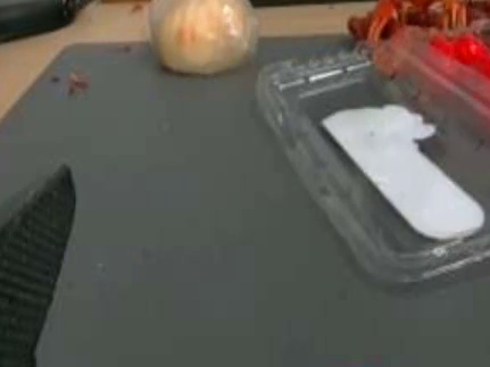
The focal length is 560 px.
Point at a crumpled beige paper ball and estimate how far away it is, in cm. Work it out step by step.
Location: (200, 23)
Endpoints: (148, 22), (257, 22)
Span in the image = 257 - 148 = 109 px
True span ≈ 8.8 cm
Depth = focal length · true span / span in the image = 560 · 8.8 / 109 = 45.2 cm
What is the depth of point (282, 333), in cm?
19.8
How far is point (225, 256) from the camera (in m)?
0.237
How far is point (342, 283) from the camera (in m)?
0.220
